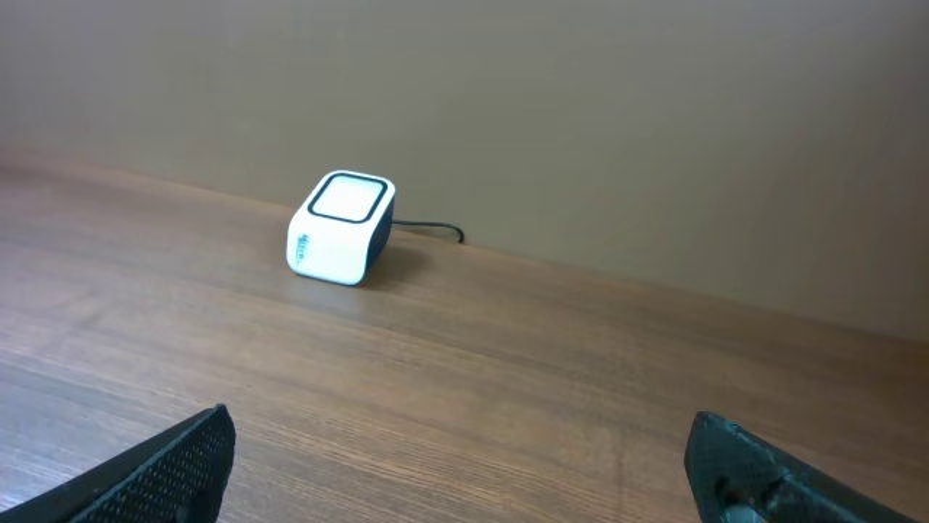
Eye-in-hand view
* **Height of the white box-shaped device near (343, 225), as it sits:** 3.4 in
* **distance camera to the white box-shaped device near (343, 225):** 19.5 in
